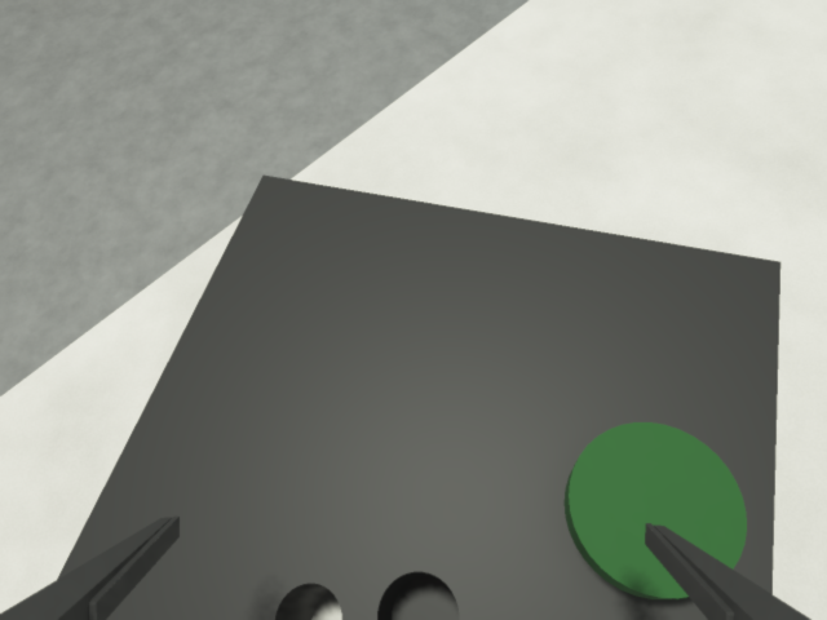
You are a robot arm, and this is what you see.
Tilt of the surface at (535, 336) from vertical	90 degrees
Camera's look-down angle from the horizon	62 degrees
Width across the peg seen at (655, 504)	4.6 centimeters
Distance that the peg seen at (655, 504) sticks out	1.1 centimeters
